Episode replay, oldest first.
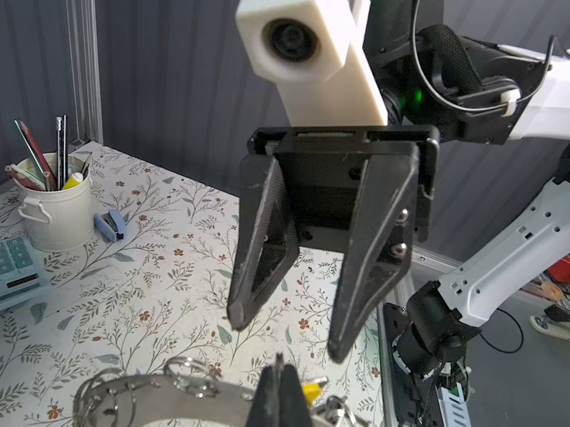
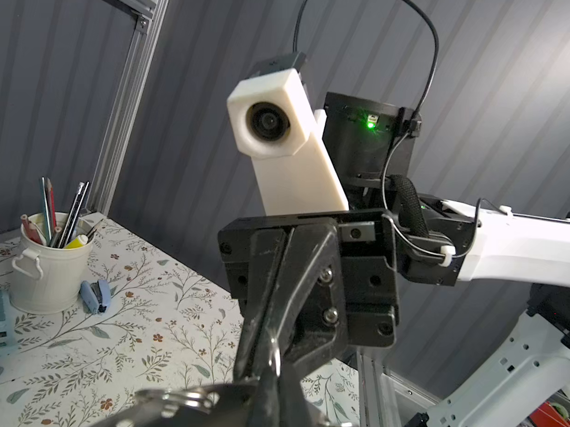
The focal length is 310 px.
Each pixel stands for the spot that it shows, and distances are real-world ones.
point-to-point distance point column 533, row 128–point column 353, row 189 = 55.7 centimeters
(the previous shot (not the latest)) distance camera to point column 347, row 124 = 17.1 centimeters
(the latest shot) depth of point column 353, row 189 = 23.3 centimeters
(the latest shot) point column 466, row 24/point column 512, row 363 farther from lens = point column 466, row 24
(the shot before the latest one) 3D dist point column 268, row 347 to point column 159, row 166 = 52.2 centimeters
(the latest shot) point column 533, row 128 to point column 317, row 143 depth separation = 42.1 centimeters
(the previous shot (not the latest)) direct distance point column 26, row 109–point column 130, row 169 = 20.5 centimeters
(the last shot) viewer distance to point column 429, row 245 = 24.5 centimeters
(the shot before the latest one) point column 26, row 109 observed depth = 56.9 centimeters
